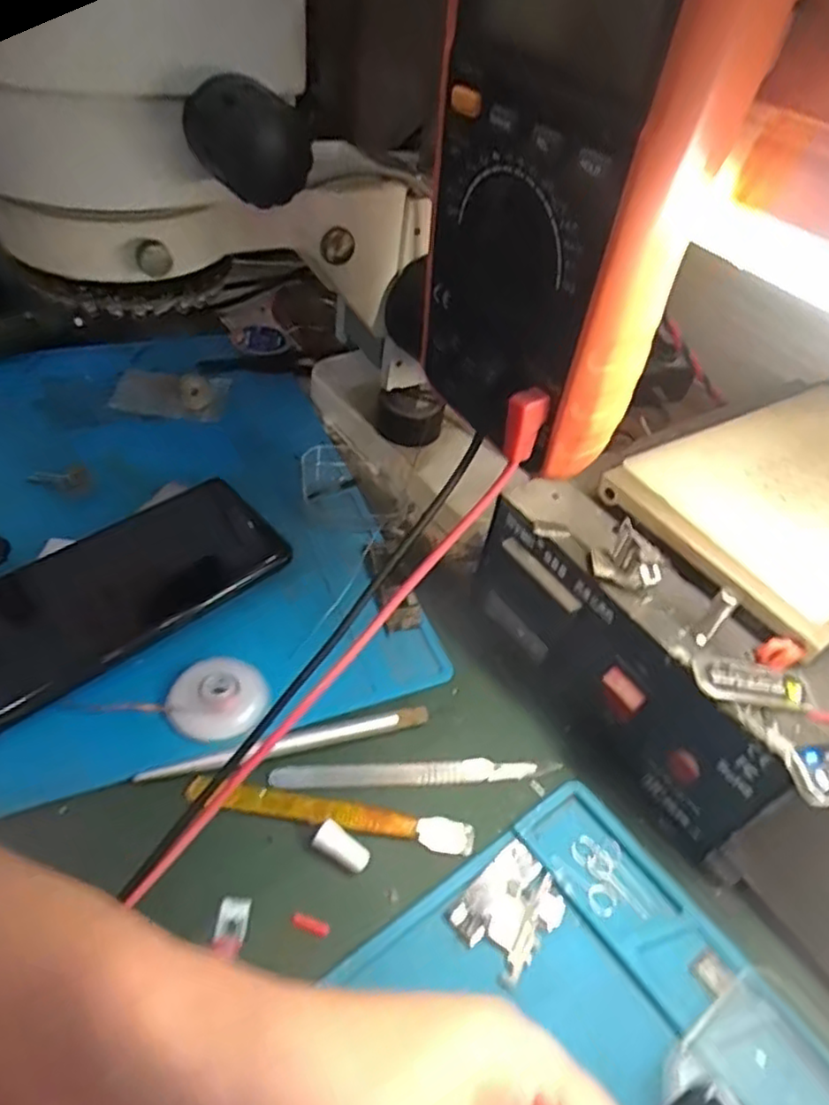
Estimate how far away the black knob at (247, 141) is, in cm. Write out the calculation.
Edge pixels: (193, 91), (305, 186)
Physical span across the line of sight ≈ 4.6 cm
Apparent span = √((305 - 193)² + (186 - 91)²) = 147 px
Focal length ≈ 680 px
Depth = focal length × physical span / apparent span = 680 × 4.6 / 147 = 21.3 cm
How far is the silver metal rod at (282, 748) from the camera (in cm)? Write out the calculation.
Edge pixels: (132, 778), (427, 713)
Physical span across the line of sight ≈ 13.4 cm
Apparent span = √((427 - 132)² + (778 - 713)²) = 302 px
Depth = focal length × physical span / apparent span = 680 × 13.4 / 302 = 30.2 cm
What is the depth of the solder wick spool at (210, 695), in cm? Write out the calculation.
Edge pixels: (163, 702), (270, 702)
Physical span across the line of sight ≈ 4.8 cm
Apparent span = 270 - 163 = 107 px
Depth = focal length × physical span / apparent span = 680 × 4.8 / 107 = 30.5 cm
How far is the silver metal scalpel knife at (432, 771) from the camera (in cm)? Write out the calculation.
Edge pixels: (267, 781), (560, 768)
Physical span across the line of sight ≈ 13.1 cm
Apparent span = √((560 - 267)² + (781 - 768)²) = 293 px
Depth = focal length × physical span / apparent span = 680 × 13.1 / 293 = 30.4 cm
